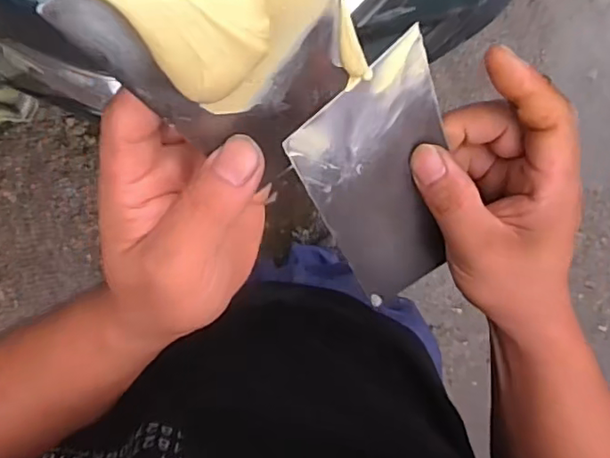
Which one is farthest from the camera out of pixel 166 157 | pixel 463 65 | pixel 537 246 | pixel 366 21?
pixel 463 65

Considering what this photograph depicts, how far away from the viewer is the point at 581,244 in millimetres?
1458

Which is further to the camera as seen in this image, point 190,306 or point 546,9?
point 546,9

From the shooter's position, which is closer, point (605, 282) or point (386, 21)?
point (386, 21)

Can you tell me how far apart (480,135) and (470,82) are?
110.6 centimetres

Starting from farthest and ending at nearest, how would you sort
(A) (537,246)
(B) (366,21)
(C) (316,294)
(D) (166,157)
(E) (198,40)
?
(B) (366,21)
(C) (316,294)
(A) (537,246)
(D) (166,157)
(E) (198,40)

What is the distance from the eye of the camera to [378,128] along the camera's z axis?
26.4 centimetres

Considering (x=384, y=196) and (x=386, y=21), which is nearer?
(x=384, y=196)

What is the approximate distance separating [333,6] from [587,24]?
1.39 metres

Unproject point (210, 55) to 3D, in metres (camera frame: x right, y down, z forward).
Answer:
(-0.027, -0.049, 0.165)

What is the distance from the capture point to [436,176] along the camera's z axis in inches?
10.92

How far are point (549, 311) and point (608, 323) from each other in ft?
4.38

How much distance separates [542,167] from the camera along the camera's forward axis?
265 millimetres

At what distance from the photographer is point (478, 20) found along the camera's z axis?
0.75 meters

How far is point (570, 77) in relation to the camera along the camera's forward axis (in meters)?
1.38

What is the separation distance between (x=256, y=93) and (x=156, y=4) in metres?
0.06

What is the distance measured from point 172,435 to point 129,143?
153mm

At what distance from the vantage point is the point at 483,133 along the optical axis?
28.6 cm

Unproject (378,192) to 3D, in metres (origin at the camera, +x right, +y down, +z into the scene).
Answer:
(0.036, -0.018, 0.287)

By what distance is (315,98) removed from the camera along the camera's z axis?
0.24m

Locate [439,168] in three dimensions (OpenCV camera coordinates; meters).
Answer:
(0.064, -0.028, 0.277)

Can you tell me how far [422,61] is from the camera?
0.25 metres

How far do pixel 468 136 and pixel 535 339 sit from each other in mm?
115
